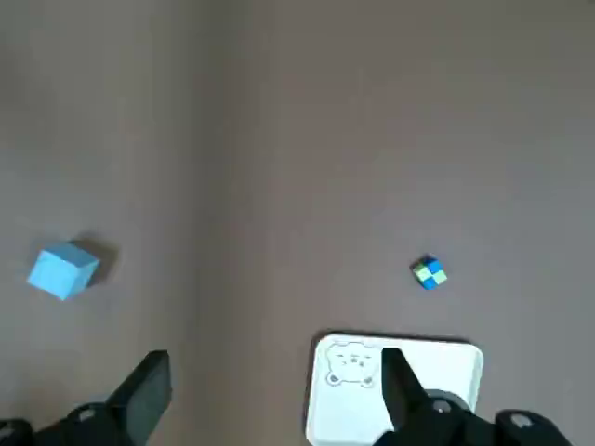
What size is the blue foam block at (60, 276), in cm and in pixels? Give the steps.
Real size ~ 7.9 cm
Edge pixels: (52, 293), (75, 246)
Apparent size = sqrt((75 - 52)**2 + (293 - 246)**2) = 52 px
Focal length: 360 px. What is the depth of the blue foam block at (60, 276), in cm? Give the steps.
Depth = focal length * real size / apparent size = 360 * 7.9 / 52 = 54.7 cm
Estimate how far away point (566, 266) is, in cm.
64.4
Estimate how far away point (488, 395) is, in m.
0.667
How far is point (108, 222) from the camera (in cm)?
59.8
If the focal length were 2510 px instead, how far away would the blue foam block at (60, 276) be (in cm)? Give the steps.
Depth = focal length * real size / apparent size = 2510 * 7.9 / 52 = 381.3 cm
